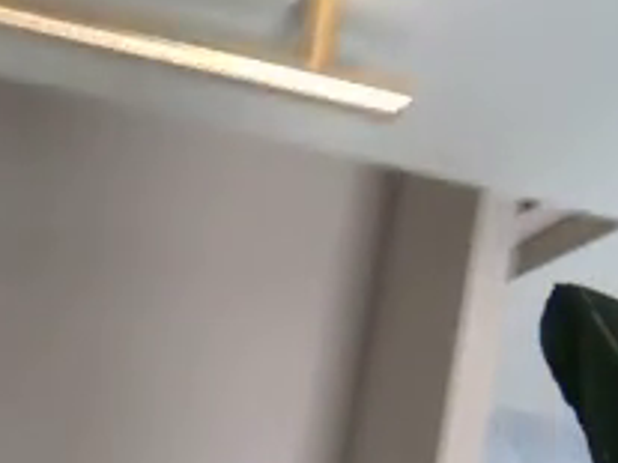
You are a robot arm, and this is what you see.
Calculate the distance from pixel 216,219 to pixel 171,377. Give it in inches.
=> 3.6 in.
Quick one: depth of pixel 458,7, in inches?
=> 10.6 in.
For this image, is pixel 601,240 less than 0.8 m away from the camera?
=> Yes.
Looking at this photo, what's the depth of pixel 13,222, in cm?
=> 53.1 cm.
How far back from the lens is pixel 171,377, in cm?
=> 53.7 cm.
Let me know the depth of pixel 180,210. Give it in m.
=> 0.548 m.
